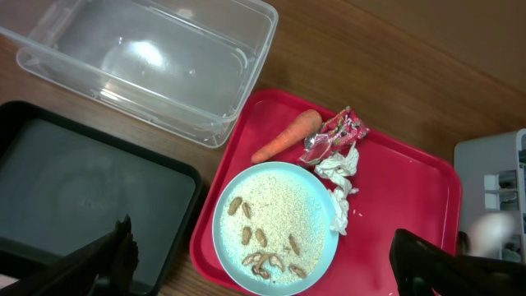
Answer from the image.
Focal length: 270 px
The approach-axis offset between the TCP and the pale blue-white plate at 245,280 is 17 centimeters.
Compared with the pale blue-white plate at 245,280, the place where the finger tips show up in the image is higher.
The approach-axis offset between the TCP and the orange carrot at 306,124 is 32 centimeters.
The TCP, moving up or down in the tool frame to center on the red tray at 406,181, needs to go 18 centimeters down.
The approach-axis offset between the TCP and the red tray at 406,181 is 32 centimeters.
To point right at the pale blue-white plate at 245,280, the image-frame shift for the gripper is down.
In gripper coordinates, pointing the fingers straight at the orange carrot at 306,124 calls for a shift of 7 centimeters right and 8 centimeters down.
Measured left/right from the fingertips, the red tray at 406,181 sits 25 centimeters right.
